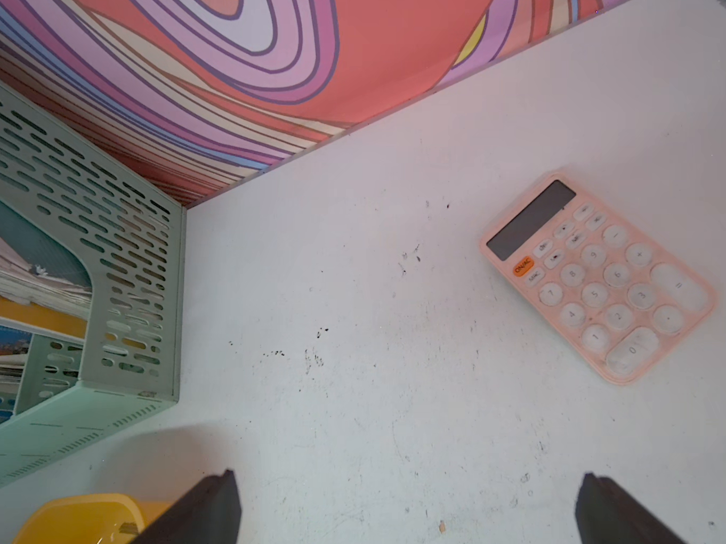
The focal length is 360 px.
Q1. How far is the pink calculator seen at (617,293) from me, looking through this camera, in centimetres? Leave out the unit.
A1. 24.8

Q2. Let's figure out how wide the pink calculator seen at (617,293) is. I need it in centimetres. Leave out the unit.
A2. 9.0

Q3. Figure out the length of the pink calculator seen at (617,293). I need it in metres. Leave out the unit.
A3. 0.149

